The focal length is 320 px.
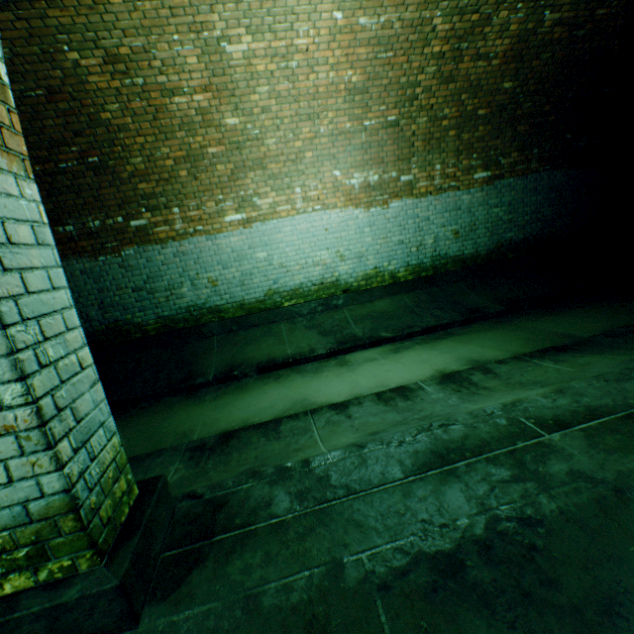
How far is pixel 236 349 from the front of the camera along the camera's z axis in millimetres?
5625

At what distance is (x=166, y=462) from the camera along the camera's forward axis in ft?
9.47

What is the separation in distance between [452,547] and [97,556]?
1456 mm

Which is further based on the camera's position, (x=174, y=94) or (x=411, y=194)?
(x=411, y=194)

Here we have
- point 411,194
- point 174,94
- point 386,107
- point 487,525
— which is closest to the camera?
point 487,525

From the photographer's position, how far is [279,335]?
5.83 metres

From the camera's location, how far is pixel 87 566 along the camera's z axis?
1.28m

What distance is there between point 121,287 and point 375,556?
5920 mm

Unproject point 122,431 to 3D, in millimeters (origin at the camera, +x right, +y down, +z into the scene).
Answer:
(-2419, 1422, 3939)

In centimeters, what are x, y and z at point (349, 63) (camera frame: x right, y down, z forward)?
(50, -390, 488)

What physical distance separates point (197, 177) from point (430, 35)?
4267 millimetres

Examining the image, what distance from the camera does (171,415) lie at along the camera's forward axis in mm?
4113

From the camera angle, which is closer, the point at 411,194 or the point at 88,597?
the point at 88,597

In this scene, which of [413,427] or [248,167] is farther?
[248,167]

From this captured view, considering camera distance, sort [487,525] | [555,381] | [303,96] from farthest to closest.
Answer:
[303,96] → [555,381] → [487,525]

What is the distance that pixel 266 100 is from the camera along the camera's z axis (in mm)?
5004

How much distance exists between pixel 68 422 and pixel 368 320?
16.6 ft

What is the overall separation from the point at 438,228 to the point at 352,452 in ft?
18.7

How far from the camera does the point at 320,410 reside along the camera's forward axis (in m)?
3.30

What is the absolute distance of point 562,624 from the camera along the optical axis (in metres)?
1.15

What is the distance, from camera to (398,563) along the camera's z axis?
1.31 m

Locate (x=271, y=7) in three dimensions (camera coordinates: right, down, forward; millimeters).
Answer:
(-568, -3902, 3996)

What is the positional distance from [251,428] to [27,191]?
8.44 feet
